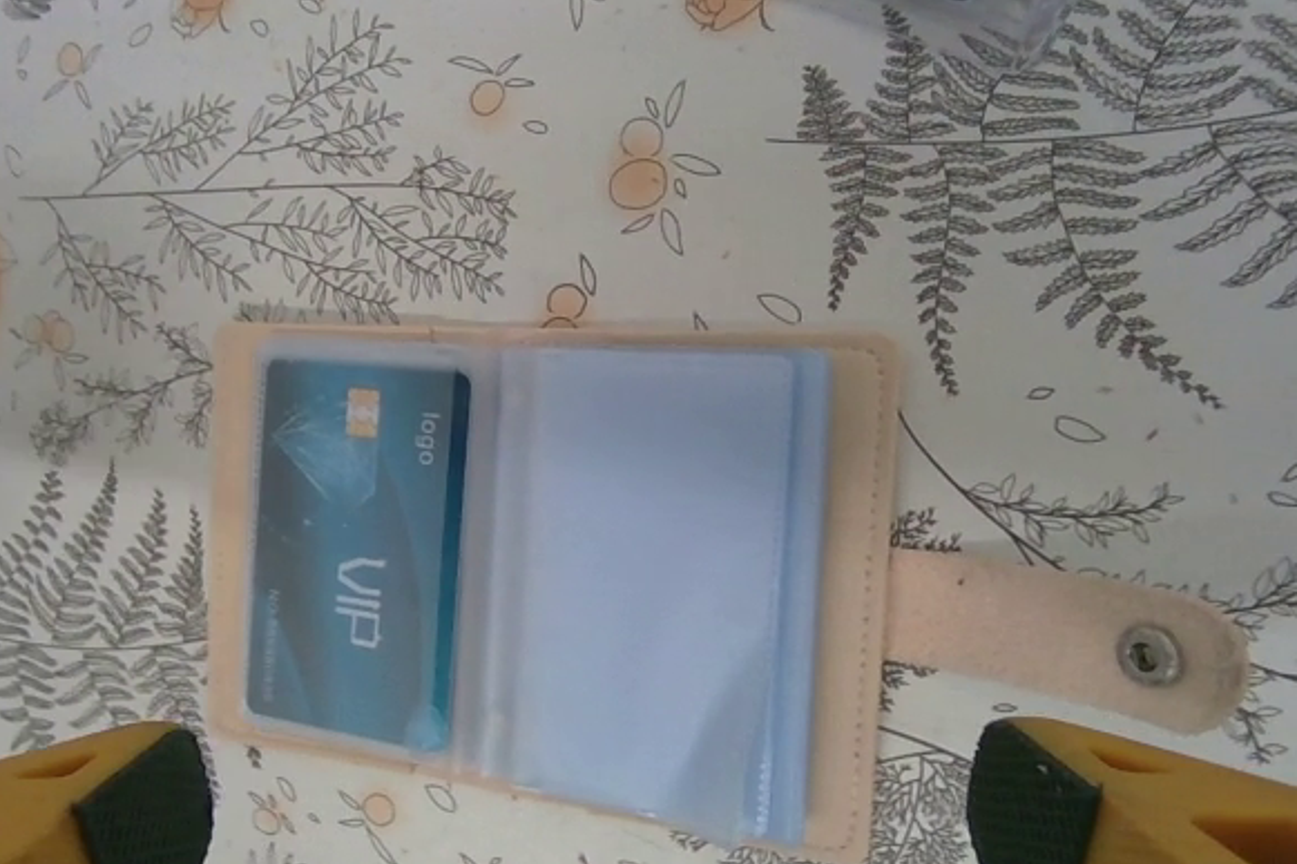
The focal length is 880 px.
Which of the two, the card holder at (655, 630) or the blue card at (362, 440), is physically smaller?
blue card
Up or down in the image: which way must the blue card at (362, 440) move to reach the card holder at (655, 630)?
down
Which direction, right or left, gets the card holder at (655, 630) over to the blue card at (362, 440)?
left
